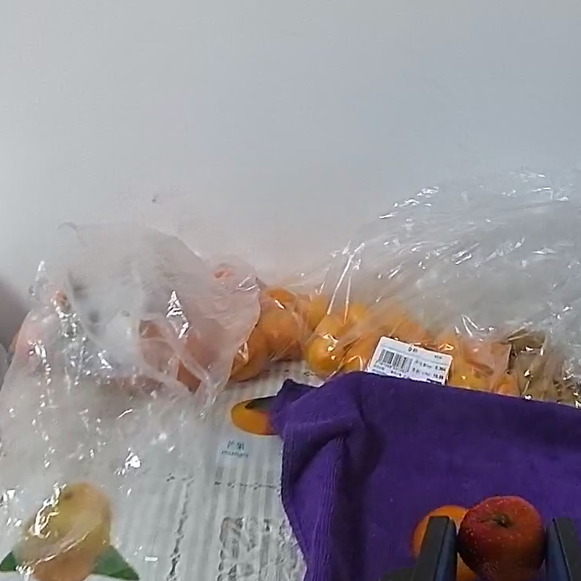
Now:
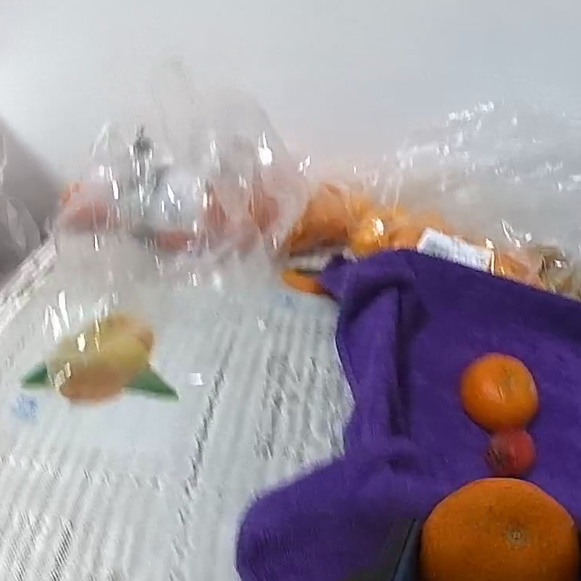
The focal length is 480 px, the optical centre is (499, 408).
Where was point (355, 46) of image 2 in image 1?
[288, 134]
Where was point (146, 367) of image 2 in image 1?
[107, 545]
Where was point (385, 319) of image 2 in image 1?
[330, 475]
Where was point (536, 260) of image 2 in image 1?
[501, 355]
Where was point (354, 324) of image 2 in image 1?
[299, 484]
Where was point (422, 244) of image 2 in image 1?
[375, 361]
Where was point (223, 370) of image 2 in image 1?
[179, 542]
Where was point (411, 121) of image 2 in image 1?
[358, 210]
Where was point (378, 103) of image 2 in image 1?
[321, 195]
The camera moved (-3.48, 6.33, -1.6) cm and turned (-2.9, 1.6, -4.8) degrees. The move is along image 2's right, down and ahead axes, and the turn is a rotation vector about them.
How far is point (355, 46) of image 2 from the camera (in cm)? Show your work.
In image 1: (288, 134)
Lens distortion: too large to triangulate
Estimated depth ≈ 31.3 cm
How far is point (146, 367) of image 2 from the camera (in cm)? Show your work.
In image 1: (107, 545)
Lens distortion: too large to triangulate
Estimated depth ≈ 18.9 cm
